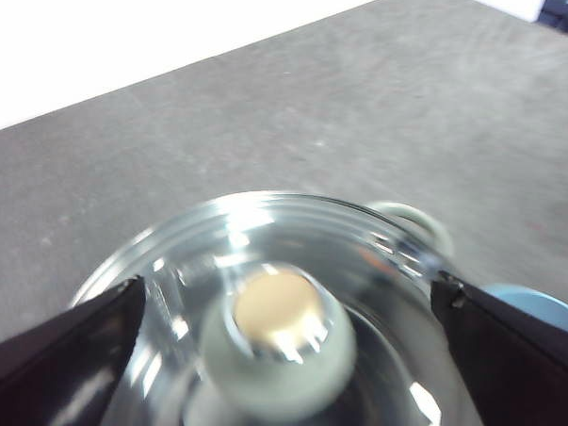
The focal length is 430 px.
**Question:** How much space is there between your fingertips and the lid? Tell me briefly.
**Answer:** The lid is 58 mm away.

